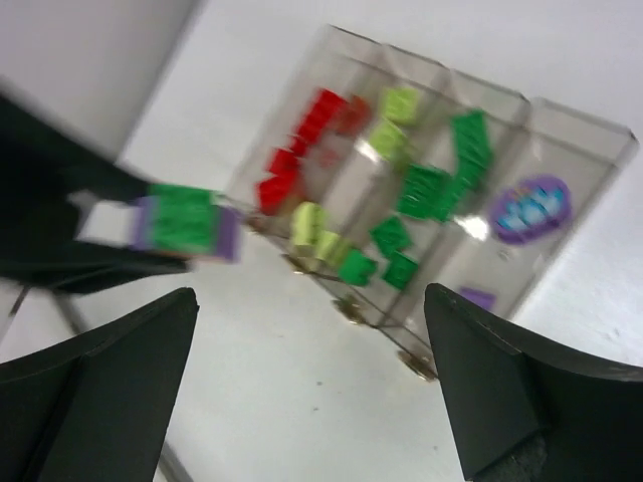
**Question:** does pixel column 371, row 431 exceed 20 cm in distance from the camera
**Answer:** Yes

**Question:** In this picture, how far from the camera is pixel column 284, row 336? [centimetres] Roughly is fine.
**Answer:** It's roughly 45 cm from the lens.

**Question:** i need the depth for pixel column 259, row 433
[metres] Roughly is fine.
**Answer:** 0.45 m or so.

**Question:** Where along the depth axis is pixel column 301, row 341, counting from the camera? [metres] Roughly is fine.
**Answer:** 0.44 m from the camera.

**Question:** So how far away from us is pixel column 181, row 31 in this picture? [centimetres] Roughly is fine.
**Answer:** Pixel column 181, row 31 sits about 73 cm away.

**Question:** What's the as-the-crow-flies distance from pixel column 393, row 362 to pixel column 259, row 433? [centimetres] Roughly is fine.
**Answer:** I get 18 cm.

